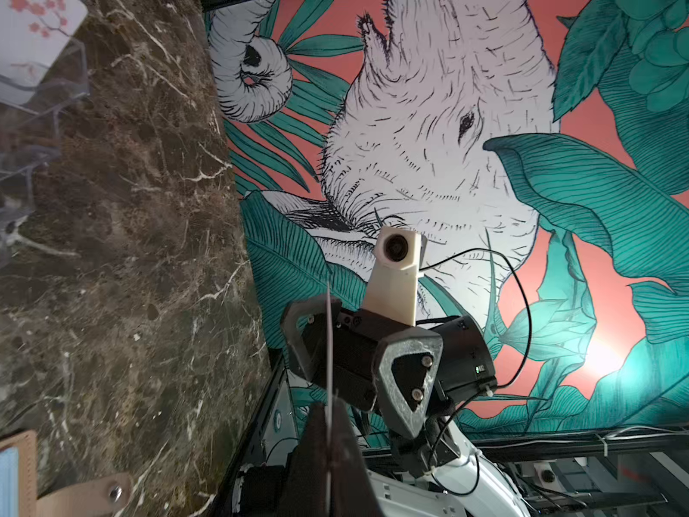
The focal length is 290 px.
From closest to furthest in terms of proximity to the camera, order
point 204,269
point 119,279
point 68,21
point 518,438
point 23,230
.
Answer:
1. point 68,21
2. point 23,230
3. point 119,279
4. point 204,269
5. point 518,438

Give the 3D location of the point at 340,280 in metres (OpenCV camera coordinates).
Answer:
(-0.012, 0.046, 0.673)

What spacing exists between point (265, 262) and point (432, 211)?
1.277ft

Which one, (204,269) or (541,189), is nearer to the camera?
(204,269)

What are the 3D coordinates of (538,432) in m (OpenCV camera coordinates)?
(0.459, 0.386, 0.736)

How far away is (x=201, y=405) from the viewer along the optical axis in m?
0.36

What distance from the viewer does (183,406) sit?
325 mm

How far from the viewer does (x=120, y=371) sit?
247mm

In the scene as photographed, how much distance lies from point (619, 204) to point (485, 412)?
507mm

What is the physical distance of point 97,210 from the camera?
241 millimetres

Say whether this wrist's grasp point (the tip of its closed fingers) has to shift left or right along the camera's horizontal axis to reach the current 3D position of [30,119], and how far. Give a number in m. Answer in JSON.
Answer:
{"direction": "left", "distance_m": 0.151}

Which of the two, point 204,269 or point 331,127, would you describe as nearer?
point 204,269

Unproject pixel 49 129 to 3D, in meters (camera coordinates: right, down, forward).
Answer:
(-0.154, -0.063, 0.139)

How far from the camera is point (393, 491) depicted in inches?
15.84

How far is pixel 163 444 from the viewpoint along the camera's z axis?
0.947 feet

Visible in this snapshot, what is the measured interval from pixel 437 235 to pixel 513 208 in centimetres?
16.1

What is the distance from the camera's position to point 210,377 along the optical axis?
0.39 m

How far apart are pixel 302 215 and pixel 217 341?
319 mm

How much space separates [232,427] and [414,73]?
2.225ft

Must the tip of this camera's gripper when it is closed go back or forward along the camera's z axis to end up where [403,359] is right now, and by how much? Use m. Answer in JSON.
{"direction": "forward", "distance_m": 0.112}

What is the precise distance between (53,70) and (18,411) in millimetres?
190

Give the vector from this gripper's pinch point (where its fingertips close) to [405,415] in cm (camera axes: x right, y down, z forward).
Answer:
(4.4, 4.3, 9.1)

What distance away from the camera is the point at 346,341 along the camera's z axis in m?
0.25

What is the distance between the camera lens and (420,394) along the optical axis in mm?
200

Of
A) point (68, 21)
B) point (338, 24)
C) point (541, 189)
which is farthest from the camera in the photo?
point (541, 189)

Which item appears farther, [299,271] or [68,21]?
[299,271]

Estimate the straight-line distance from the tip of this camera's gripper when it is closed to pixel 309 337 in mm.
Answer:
136
